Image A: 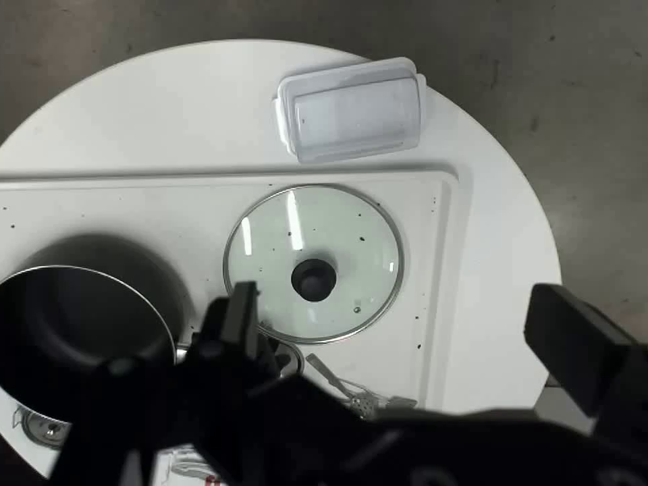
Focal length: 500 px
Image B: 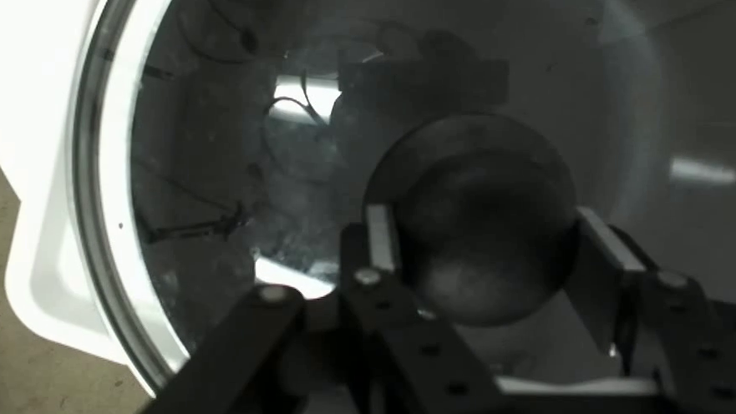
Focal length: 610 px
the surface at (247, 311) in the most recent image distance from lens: 0.115 m
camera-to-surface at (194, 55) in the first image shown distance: 0.562 m
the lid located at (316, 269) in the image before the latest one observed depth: 0.639 m
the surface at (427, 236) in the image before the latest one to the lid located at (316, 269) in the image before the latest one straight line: 0.158 m
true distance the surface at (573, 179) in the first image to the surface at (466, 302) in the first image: 0.918 m
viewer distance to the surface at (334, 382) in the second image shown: 0.123 m
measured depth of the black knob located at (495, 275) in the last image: 0.155 m
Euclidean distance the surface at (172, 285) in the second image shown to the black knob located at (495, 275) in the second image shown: 0.117 m
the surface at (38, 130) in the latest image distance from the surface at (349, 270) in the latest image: 0.264 m
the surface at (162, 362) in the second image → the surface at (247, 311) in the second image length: 0.114 m
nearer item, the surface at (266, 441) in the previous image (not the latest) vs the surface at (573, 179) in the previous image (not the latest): The surface at (266, 441) in the previous image (not the latest)
